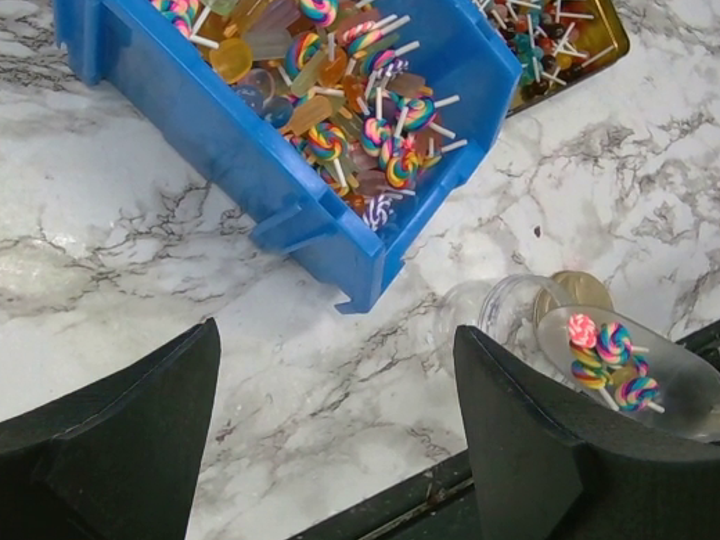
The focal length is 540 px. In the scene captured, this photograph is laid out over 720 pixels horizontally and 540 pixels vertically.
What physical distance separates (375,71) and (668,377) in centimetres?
25.6

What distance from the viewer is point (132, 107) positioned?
314 mm

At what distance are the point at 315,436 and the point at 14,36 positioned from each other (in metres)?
0.287

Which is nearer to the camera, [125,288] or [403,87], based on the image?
[125,288]

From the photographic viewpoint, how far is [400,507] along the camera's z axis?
37.3cm

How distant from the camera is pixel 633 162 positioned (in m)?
0.517

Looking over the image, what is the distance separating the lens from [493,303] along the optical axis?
0.422 meters

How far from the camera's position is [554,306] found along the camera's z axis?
43.6cm

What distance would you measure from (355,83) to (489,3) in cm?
18.6

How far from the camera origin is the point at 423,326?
1.283 ft

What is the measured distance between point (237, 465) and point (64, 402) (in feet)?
0.822

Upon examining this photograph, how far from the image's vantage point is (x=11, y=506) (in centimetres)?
6.1

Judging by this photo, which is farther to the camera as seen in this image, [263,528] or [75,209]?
[263,528]

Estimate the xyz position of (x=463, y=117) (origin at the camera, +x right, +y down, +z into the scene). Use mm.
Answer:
(66, -98, 345)

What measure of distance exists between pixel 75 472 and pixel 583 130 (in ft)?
1.655

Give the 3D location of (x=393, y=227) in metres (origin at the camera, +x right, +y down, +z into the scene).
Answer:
(0.021, -0.026, 0.331)

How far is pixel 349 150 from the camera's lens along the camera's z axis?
332 mm

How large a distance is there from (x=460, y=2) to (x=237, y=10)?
0.388 ft

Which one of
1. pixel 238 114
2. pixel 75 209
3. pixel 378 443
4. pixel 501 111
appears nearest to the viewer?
pixel 238 114

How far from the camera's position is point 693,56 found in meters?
0.581

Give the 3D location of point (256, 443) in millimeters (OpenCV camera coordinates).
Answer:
(-63, 106, 329)

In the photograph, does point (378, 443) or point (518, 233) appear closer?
point (378, 443)

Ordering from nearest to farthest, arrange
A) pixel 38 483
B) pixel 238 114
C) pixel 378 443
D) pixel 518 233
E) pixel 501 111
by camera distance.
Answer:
pixel 38 483 < pixel 238 114 < pixel 501 111 < pixel 378 443 < pixel 518 233
